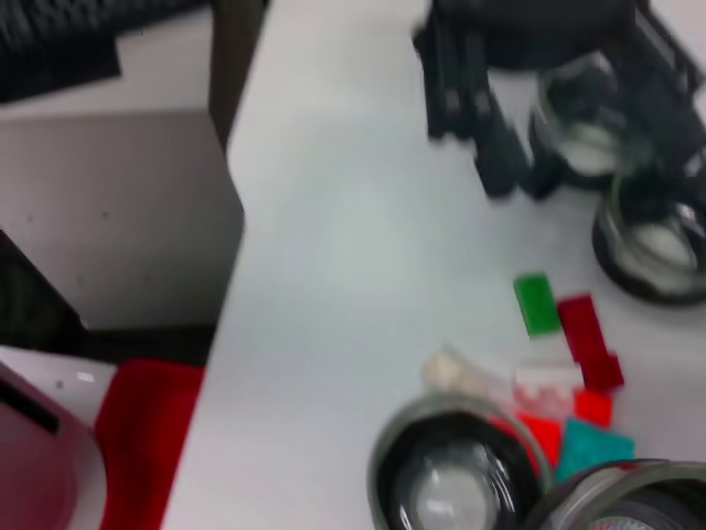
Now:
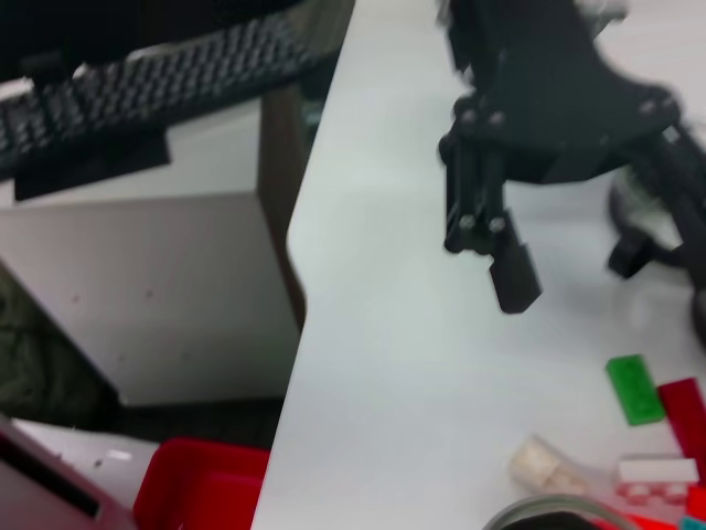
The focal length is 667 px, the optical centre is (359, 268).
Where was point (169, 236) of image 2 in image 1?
[124, 159]
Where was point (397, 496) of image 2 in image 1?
[321, 397]
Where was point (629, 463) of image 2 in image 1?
[524, 369]
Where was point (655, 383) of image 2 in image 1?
[555, 298]
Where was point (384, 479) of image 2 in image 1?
[310, 382]
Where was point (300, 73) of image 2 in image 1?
out of view
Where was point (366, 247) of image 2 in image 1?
[304, 172]
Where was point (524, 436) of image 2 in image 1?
[437, 346]
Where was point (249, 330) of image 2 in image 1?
[208, 254]
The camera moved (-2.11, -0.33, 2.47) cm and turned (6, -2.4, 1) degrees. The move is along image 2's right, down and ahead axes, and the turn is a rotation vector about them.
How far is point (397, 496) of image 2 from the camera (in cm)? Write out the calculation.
Same point in image 1: (321, 397)
Lens distortion: small
Corrected for the turn = (321, 397) rotated by (-6, 2.4, -1) degrees = (351, 471)
Shift in x = 351 - 397 = -46 px
Pixels from centre = 351 - 359 = -8 px
Depth = (focal length * move right - pixels from centre * move ahead) / shift = (667 * (-2.11) - (-8) * 2.47) / (-46) = (-1407.37 - (-19.76)) / (-46) = -1387.61 / (-46) = 30.2 cm
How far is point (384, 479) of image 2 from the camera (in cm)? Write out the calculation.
Same point in image 1: (310, 382)
Lens distortion: small
Corrected for the turn = (310, 382) rotated by (-6, 2.4, -1) degrees = (340, 456)
Shift in x = 340 - 384 = -44 px
Pixels from centre = 340 - 359 = -19 px
Depth = (focal length * move right - pixels from centre * move ahead) / shift = (667 * (-2.11) - (-19) * 2.47) / (-44) = (-1407.37 - (-46.93)) / (-44) = -1360.44 / (-44) = 30.9 cm
